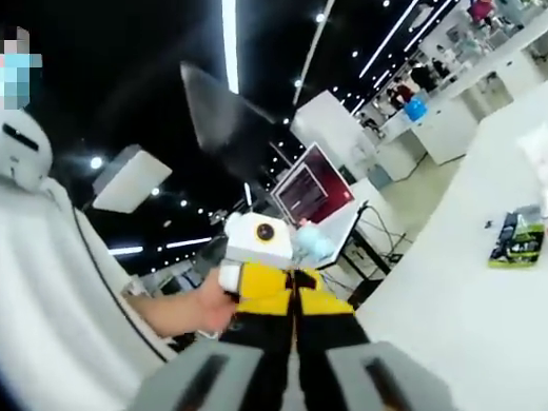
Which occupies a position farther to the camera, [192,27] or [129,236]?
[129,236]

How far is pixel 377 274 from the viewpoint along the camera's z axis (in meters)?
1.849

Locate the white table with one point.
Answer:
[488, 325]

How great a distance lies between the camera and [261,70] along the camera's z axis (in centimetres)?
268.1

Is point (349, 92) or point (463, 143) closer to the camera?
point (463, 143)

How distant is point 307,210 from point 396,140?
3.391 meters

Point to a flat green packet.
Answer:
[514,241]

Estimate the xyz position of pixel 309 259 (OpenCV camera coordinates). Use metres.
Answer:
(0.103, 0.161, 0.636)

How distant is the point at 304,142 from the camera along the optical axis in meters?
4.894

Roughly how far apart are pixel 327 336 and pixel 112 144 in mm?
2723

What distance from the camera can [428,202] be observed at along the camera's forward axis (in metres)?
2.100

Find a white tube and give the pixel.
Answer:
[539, 151]

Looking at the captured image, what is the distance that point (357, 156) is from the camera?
4254 millimetres

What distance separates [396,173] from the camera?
3.507m

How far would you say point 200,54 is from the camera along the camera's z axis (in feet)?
5.943

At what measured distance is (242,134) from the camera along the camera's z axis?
656mm

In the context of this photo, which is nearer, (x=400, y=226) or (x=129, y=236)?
(x=400, y=226)

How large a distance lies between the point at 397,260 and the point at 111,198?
320.5cm

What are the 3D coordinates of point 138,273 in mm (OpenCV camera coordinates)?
(-3429, 1745, 4630)

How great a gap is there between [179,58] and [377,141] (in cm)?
354.4
